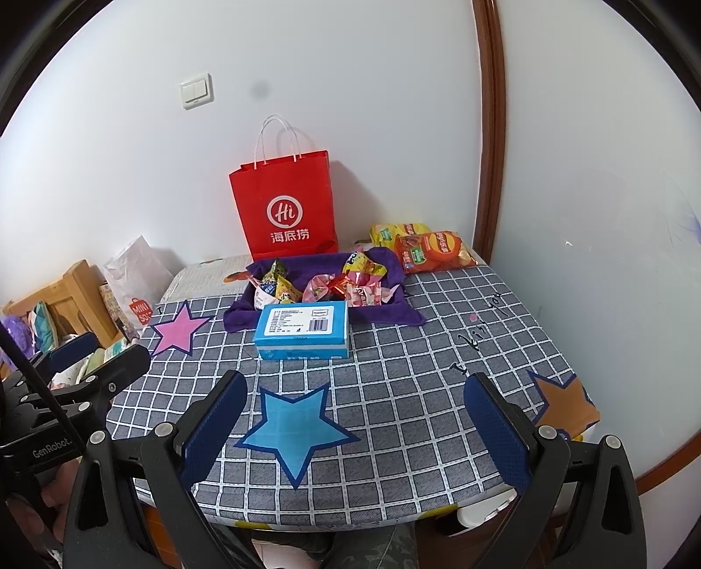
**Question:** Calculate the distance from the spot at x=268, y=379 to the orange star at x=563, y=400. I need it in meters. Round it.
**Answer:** 0.50 m.

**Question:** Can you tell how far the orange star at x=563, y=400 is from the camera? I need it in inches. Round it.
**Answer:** 13 in.

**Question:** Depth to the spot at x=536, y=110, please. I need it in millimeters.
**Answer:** 422 mm.

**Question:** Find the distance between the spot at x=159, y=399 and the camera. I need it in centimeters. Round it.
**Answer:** 37 cm.

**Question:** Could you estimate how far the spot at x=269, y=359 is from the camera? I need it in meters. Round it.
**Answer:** 0.45 m.

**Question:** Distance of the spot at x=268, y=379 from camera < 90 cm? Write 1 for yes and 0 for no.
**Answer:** 1

